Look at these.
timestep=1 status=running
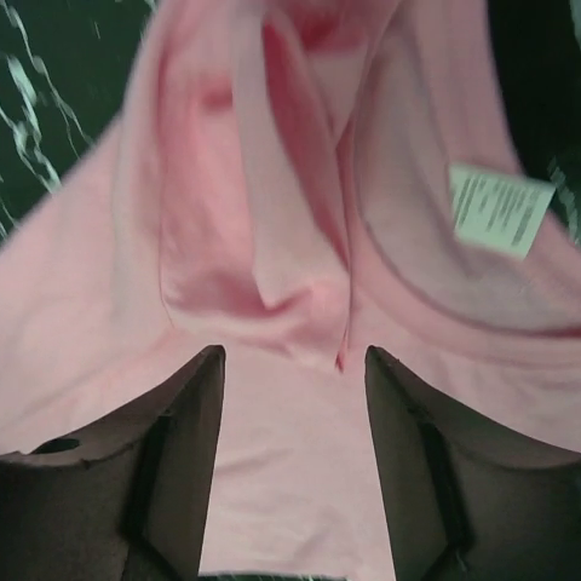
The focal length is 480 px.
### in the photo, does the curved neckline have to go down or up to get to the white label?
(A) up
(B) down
A

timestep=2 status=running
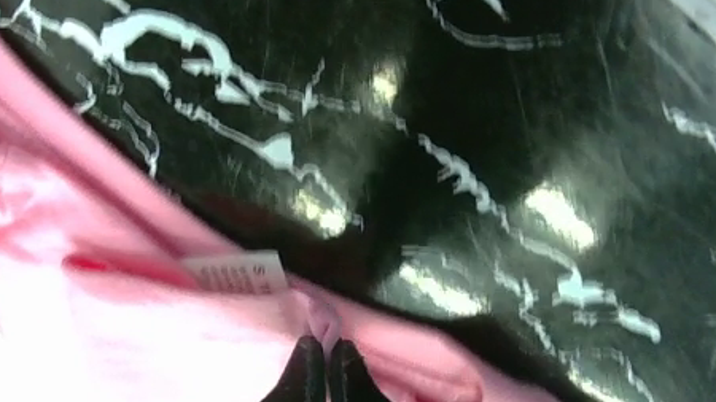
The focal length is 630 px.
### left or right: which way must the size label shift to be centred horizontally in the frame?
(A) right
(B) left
A

